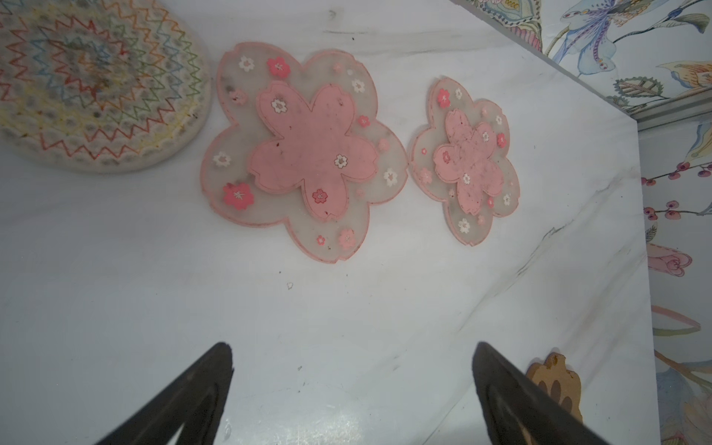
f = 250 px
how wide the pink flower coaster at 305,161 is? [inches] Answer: 5.7 in, roughly.
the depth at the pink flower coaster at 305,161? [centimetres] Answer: Around 18.2 cm.
